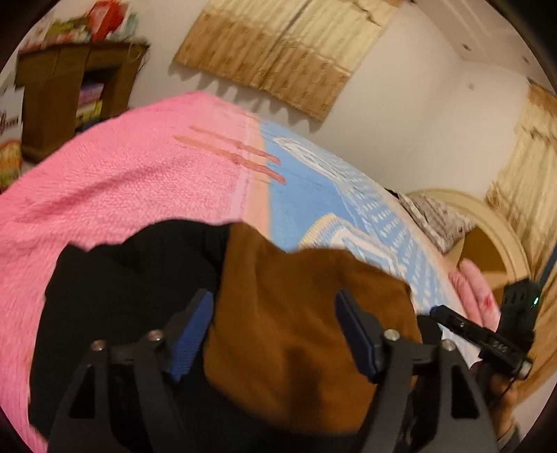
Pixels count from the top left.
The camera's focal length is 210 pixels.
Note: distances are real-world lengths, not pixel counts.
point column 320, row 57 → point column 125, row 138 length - 173.0 centimeters
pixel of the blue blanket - column 306, row 194
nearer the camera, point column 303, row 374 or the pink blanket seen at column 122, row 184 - Point column 303, row 374
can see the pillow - True
